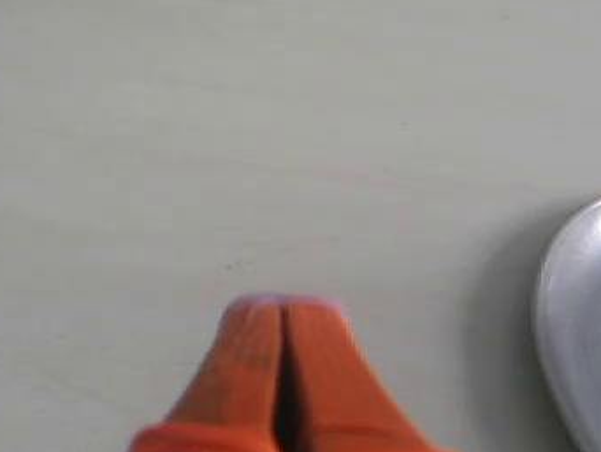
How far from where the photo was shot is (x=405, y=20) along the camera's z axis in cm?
57.9

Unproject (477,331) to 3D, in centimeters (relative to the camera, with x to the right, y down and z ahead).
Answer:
(7.3, 4.3, 36.7)

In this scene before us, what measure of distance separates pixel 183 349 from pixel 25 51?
9.50 inches

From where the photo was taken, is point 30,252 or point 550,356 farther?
point 30,252

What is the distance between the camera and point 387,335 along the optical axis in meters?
0.360

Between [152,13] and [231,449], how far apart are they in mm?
498

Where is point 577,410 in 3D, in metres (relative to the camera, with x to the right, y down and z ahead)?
(0.103, 0.068, 0.335)

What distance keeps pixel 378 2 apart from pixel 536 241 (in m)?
0.249

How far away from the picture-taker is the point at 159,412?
1.050ft

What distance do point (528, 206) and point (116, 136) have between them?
0.693 feet

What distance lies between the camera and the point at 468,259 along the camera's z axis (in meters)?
0.401

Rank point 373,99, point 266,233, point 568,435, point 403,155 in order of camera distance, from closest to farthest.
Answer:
1. point 568,435
2. point 266,233
3. point 403,155
4. point 373,99

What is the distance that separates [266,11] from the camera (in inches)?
22.27

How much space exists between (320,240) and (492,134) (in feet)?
0.458

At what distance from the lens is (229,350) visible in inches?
4.00

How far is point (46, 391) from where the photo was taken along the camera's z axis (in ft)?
1.055

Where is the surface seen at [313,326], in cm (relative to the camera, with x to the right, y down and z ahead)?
(0.2, 1.2, 11.0)

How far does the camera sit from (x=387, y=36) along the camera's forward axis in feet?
1.833

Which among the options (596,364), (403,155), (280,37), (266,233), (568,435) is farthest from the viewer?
(280,37)

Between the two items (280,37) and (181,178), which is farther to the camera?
(280,37)

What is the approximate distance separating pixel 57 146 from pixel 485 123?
0.236m

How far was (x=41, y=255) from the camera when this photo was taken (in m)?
0.372

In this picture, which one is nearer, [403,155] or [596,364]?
[596,364]
